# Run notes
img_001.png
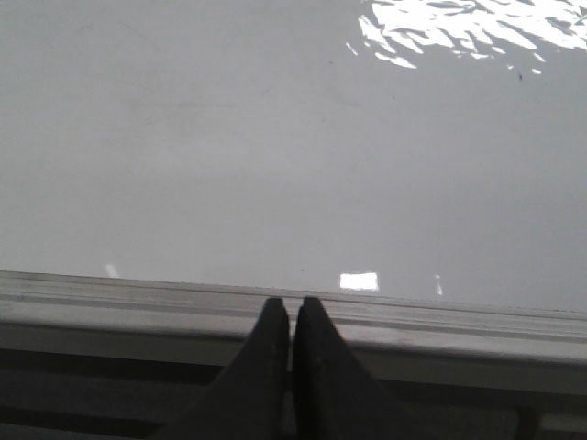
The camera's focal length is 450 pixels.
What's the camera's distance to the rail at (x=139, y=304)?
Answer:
181 millimeters
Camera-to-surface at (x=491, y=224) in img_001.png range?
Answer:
182 millimeters
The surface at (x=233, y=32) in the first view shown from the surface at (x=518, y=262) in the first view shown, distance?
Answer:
149 millimeters
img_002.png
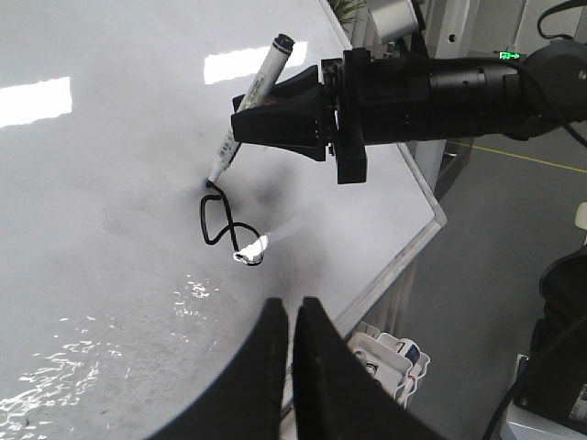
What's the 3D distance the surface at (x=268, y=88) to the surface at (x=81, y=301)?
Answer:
186 millimeters
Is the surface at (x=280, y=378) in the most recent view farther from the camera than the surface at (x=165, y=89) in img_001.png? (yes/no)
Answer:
no
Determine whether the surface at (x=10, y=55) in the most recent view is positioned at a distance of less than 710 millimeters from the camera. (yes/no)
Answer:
yes
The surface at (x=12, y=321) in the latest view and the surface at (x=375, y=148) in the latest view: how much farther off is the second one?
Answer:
364 millimeters
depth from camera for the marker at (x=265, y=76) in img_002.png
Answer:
314 millimeters
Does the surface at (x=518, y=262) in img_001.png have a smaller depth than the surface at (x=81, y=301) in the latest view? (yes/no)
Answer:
yes
